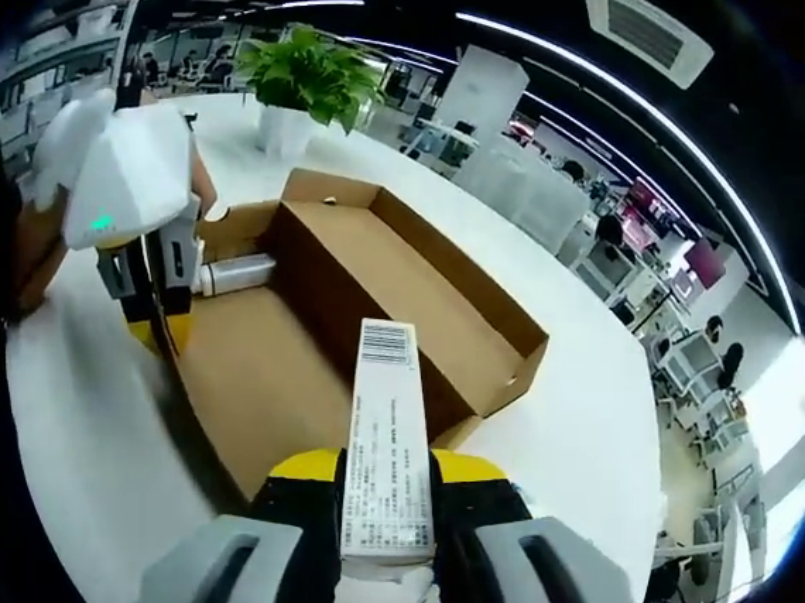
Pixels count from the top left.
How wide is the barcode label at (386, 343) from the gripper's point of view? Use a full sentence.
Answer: From the image, the width of the barcode label at (386, 343) is estimated at 0.9 inches.
